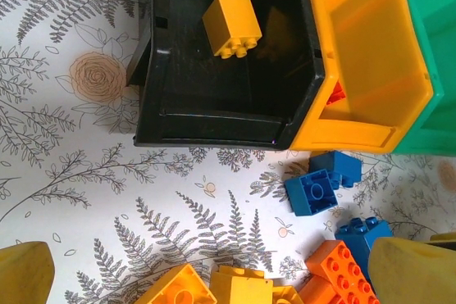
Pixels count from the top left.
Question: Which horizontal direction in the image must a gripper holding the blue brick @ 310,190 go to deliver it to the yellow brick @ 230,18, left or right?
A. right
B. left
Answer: B

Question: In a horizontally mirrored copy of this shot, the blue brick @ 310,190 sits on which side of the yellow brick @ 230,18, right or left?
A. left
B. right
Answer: A

